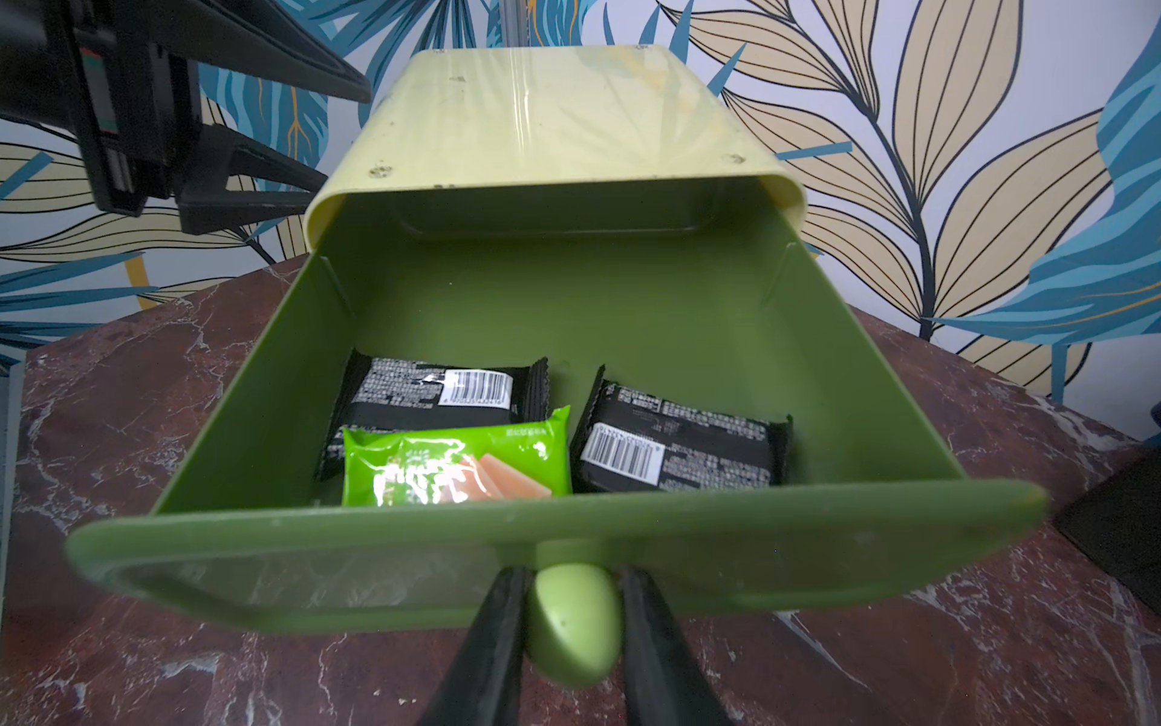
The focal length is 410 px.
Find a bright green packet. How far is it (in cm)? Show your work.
Position in the image: (401, 467)
Edge pixels: (345, 464), (568, 451)
Span in the image = sqrt((568 - 345)^2 + (464 - 451)^2) = 223 px
True span: about 6.8 cm
Distance from the camera = focal length * true span / span in the image = 410 * 6.8 / 223 = 12.5 cm
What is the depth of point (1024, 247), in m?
0.36
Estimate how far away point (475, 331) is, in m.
0.19
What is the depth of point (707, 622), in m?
0.25
